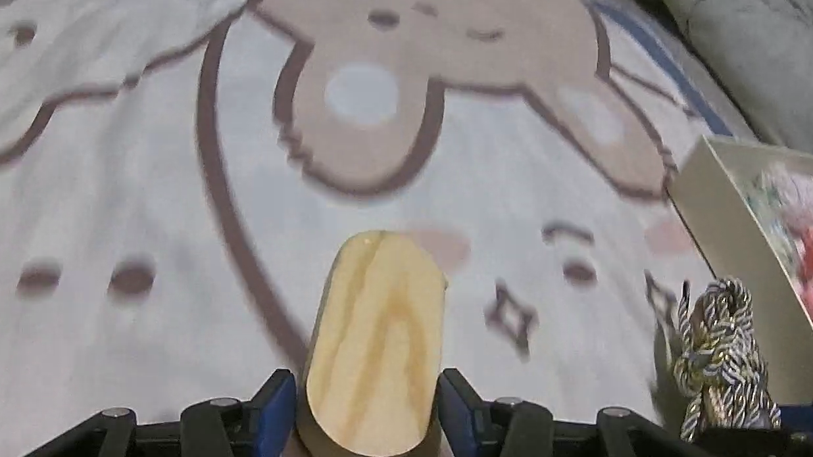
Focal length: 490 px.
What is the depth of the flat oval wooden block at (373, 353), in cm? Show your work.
True size ≈ 4.1 cm
Opposite edges: (311, 342), (441, 366)
Size in pixels = √((441 - 311)² + (366 - 342)²) = 132 px
Depth = focal length × true size / size in pixels = 490 × 4.1 / 132 = 15.2 cm
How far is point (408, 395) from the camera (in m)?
0.143
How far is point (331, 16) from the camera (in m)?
0.325
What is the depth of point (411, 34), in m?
0.329
